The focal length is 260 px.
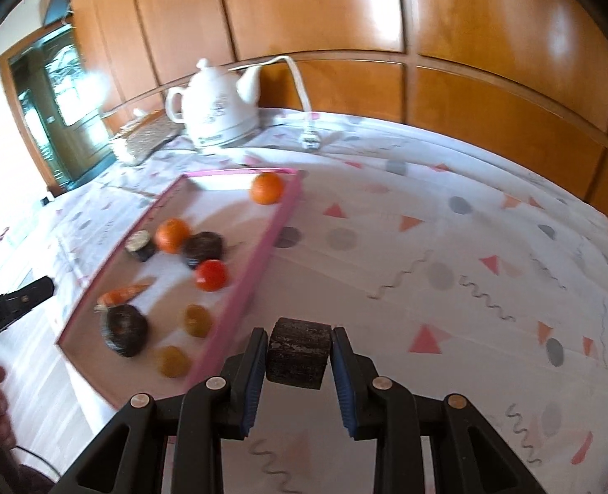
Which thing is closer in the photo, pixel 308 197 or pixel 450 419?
pixel 450 419

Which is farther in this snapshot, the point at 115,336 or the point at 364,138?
the point at 364,138

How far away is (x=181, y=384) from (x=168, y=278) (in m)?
0.12

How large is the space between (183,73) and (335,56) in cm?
47.1

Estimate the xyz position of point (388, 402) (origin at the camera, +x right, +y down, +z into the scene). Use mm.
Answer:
(26, 46, 63)

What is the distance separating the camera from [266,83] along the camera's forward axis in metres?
0.48

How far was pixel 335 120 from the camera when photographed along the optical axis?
1.447ft

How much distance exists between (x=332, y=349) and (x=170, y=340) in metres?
0.15

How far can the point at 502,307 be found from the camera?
0.18 m

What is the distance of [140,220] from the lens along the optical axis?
11.09 inches

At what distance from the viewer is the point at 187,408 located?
0.185ft

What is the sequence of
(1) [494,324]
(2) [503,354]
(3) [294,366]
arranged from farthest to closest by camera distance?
1. (1) [494,324]
2. (2) [503,354]
3. (3) [294,366]

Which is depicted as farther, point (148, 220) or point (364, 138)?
point (364, 138)

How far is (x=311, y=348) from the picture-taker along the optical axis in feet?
0.35

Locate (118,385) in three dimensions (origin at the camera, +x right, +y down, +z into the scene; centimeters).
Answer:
(-16.6, 12.0, 15.7)

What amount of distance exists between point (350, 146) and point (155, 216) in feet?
1.03

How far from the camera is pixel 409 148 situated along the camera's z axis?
0.36m

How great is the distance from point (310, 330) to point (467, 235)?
22.7cm

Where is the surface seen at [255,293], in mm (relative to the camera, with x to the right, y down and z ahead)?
(-42, 40, 217)

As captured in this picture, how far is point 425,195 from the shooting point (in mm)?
288

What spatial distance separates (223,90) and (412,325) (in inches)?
18.60

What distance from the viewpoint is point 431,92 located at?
0.33 metres

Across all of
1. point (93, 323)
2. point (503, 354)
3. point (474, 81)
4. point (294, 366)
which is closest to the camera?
point (294, 366)
